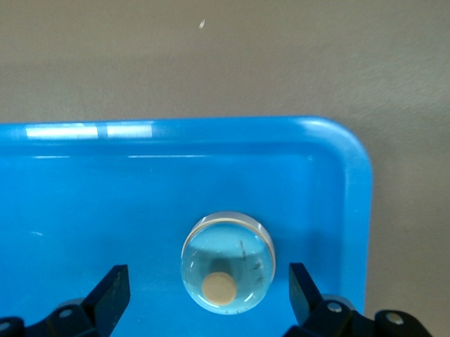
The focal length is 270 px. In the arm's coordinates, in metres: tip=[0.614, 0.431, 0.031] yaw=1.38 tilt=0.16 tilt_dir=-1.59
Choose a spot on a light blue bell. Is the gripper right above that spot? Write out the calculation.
Light blue bell: at (226, 261)
Going straight down, the gripper lands at: (208, 268)
Gap right in the image ≈ 0.011 m
Gap up in the image ≈ 0.007 m
Image right, in the arm's axes = (cos(yaw), sin(yaw)) = (cos(1.38), sin(1.38)) = (0.190, 0.982)
Image up, in the arm's axes = (-sin(yaw), cos(yaw)) = (-0.982, 0.190)
Move = gap right × image right + gap up × image up = 0.011 × (0.190, 0.982) + 0.007 × (-0.982, 0.190) = (-0.005, 0.012) m
Goal = tip + move = (0.614, 0.431) + (-0.005, 0.012) = (0.609, 0.443) m
Length of the move = √((-0.005)² + 0.012²) = 0.013 m
Lined up (within 0.02 m)? 0.013 < 0.02, so yes
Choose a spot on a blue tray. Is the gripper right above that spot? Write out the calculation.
Blue tray: at (210, 140)
Going straight down, the gripper lands at: (208, 268)
Gap right in the image ≈ 0.002 m
Gap up in the image ≈ 0.076 m
Image right, in the arm's axes = (cos(yaw), sin(yaw)) = (cos(1.38), sin(1.38)) = (0.190, 0.982)
Image up, in the arm's axes = (-sin(yaw), cos(yaw)) = (-0.982, 0.190)
Move = gap right × image right + gap up × image up = 0.002 × (0.190, 0.982) + 0.076 × (-0.982, 0.190) = (-0.074, 0.016) m
Goal = tip + move = (0.614, 0.431) + (-0.074, 0.016) = (0.540, 0.447) m
Length of the move = √((-0.074)² + 0.016²) = 0.076 m
Lined up (within 0.02 m)? 0.076 ≥ 0.02, so no
